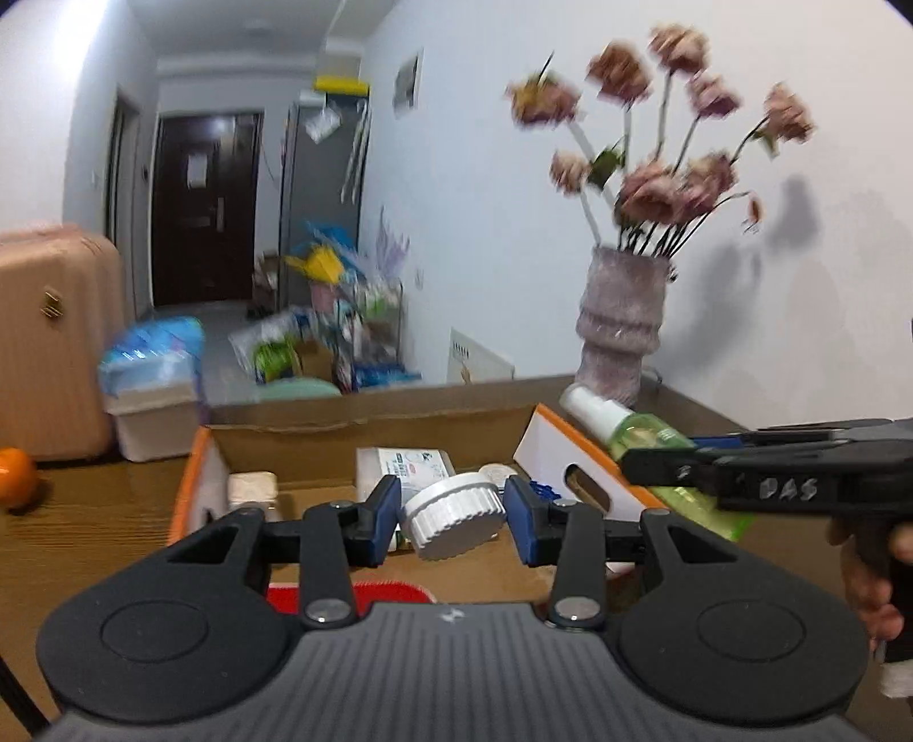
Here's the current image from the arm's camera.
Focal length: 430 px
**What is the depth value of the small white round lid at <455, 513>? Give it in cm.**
Approximately 13.2 cm

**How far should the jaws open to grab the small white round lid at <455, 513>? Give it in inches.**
Approximately 1.3 in

